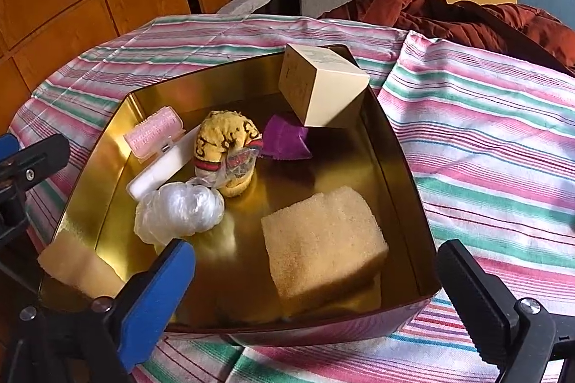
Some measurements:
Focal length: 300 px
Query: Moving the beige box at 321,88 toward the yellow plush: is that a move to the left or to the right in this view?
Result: left
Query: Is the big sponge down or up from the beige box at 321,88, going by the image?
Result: down
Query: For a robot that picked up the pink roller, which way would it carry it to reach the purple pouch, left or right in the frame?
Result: right
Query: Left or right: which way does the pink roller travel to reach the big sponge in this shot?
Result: right
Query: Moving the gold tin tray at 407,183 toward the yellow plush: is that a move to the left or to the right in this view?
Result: left
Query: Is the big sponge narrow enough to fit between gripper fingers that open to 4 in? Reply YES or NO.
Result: YES
